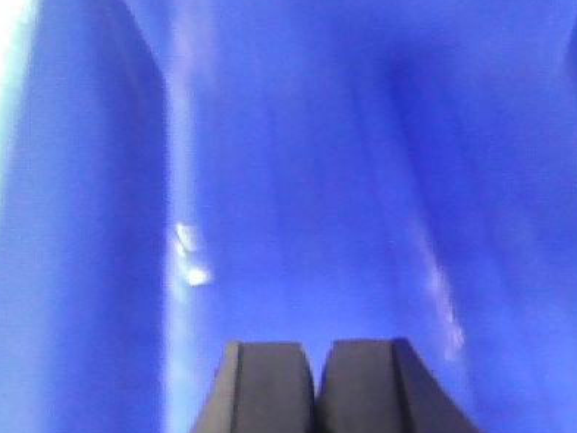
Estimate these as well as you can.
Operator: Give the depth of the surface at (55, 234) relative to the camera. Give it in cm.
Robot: I'd estimate 31.3 cm.
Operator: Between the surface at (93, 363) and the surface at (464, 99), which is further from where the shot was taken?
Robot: The surface at (464, 99).
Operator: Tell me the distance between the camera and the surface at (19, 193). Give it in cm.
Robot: 27.7 cm or so.
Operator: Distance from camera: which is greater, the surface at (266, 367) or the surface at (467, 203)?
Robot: Looks like the surface at (467, 203).
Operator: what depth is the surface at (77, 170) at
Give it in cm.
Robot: Approximately 35.3 cm.
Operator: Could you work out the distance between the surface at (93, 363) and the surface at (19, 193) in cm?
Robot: About 10.4 cm apart.
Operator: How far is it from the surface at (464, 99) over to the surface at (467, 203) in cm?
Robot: Somewhere around 9.6 cm.
